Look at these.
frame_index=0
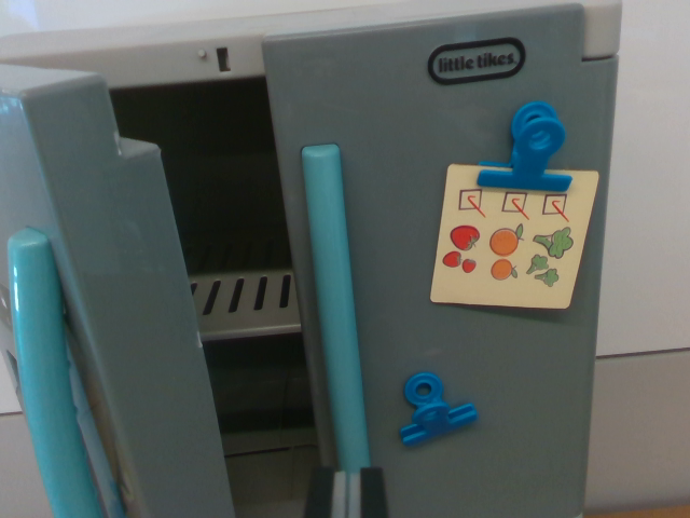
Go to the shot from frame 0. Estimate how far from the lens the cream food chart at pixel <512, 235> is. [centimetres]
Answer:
35.2
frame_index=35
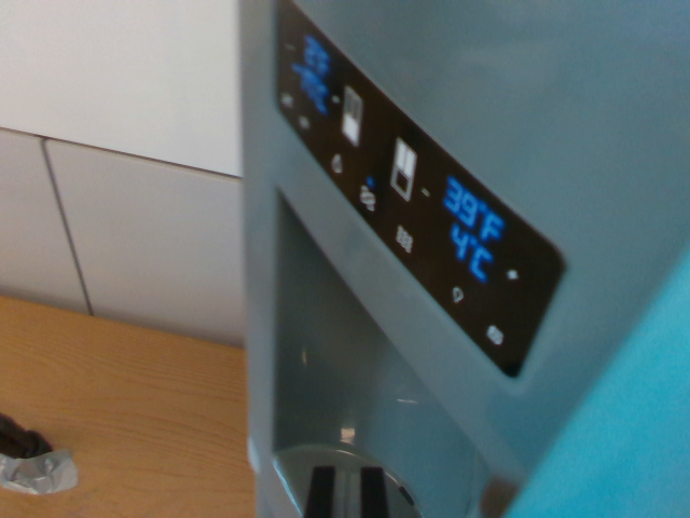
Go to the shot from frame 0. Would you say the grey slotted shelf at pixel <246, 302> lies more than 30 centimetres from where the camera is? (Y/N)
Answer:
Y
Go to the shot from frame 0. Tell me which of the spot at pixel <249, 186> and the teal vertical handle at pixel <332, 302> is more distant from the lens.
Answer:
spot at pixel <249, 186>
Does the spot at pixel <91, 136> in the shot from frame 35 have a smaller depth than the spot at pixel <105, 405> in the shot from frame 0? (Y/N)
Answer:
N
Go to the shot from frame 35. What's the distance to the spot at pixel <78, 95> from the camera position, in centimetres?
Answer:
45.6
